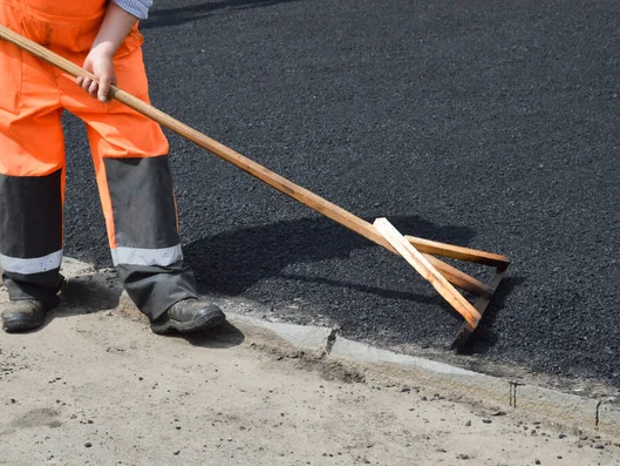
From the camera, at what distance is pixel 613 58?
47.1 feet

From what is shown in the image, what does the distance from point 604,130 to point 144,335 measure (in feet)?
14.6

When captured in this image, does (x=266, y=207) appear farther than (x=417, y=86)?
No

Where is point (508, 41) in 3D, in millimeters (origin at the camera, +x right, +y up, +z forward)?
(1424, 1373, 15189)

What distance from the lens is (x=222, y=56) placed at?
1520 centimetres

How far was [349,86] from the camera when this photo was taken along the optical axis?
13735mm

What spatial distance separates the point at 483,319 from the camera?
8063mm

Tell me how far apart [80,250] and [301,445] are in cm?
302

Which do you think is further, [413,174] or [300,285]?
[413,174]

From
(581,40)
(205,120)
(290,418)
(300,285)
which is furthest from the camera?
(581,40)

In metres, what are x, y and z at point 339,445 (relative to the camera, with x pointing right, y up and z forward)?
(0.09, -0.68, 6.76)

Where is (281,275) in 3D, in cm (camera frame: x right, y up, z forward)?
(-12, -18, 886)

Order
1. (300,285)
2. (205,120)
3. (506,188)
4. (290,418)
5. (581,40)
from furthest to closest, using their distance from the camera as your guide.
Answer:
(581,40)
(205,120)
(506,188)
(300,285)
(290,418)

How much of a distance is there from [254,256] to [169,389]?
183 centimetres

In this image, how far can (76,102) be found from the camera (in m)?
8.12

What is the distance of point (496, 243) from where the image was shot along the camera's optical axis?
9235 mm

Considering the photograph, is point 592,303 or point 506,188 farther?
point 506,188

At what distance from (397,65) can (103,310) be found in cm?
612

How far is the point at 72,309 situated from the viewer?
877cm

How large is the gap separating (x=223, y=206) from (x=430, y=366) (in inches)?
116

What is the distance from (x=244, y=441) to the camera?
6.79 metres

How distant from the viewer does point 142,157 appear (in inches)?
320

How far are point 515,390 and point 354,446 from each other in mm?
743
